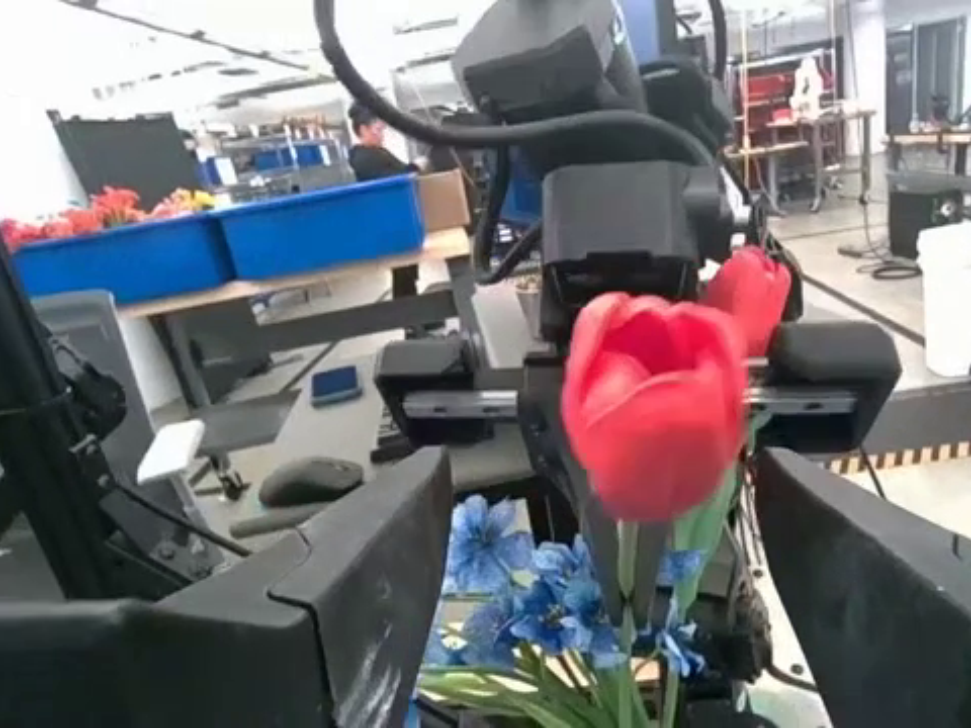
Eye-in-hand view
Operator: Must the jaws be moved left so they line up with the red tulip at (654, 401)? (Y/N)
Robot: N.
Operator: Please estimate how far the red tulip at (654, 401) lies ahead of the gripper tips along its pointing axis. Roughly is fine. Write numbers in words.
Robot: Three centimetres.
